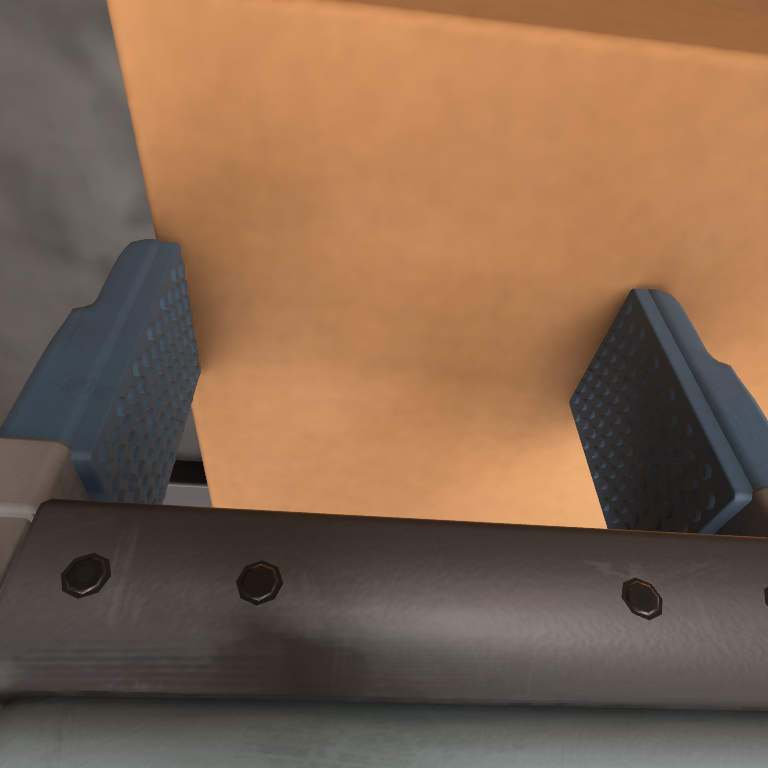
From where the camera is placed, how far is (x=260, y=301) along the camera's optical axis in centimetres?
12.4

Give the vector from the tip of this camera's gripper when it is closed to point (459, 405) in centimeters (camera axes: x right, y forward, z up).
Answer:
(1.6, 1.9, -1.7)

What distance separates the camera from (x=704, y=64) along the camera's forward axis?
90 millimetres

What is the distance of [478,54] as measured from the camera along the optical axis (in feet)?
0.290

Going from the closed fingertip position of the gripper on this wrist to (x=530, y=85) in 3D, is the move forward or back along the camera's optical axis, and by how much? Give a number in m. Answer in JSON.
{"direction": "back", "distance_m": 0.039}

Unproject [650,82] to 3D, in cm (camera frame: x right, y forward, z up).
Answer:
(4.3, 9.2, 4.9)

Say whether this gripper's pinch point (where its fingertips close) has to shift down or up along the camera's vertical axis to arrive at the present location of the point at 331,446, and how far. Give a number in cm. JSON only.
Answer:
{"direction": "down", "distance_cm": 3.0}

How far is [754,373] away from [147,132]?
14.6 cm

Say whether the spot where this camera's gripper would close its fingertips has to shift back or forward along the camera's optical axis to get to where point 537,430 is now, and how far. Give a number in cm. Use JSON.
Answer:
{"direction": "forward", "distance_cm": 2.7}

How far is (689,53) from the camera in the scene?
0.089 metres

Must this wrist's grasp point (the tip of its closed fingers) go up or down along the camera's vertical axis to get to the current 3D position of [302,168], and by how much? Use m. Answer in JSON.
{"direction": "up", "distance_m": 0.027}

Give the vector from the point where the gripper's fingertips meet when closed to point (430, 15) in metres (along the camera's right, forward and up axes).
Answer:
(0.003, -0.045, 0.043)

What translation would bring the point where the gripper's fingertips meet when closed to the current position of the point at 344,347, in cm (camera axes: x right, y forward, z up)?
(-1.3, 0.3, -0.3)

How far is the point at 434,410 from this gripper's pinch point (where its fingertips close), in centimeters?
2.9

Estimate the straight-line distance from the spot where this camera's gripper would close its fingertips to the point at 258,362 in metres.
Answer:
0.035

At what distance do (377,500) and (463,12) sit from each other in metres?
0.136

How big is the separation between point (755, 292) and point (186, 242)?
0.120 m

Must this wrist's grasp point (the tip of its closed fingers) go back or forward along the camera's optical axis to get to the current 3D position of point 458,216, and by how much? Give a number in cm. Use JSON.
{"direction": "back", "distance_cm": 2.2}

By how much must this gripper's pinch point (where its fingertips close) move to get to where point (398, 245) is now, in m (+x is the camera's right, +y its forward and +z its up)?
(-0.001, -0.017, 0.016)

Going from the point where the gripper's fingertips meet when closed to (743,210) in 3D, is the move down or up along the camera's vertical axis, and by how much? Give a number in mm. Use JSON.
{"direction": "up", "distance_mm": 21}
